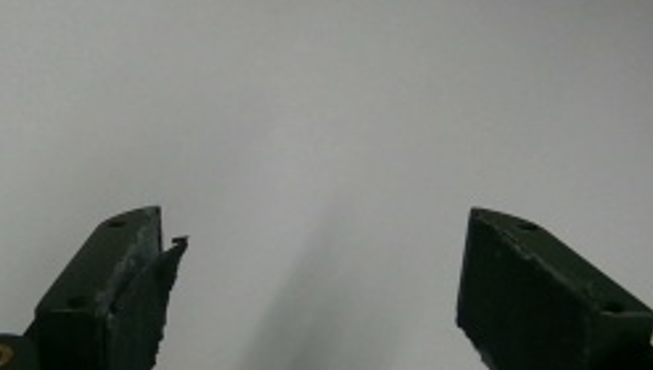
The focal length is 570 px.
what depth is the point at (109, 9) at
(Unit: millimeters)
225 mm

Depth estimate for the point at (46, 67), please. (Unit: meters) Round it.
0.20 m

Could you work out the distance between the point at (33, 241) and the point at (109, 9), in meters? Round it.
0.11 m

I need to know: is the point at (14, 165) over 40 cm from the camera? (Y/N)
N

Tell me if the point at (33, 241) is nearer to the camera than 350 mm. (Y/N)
Y

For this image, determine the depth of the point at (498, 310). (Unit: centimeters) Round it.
9 cm

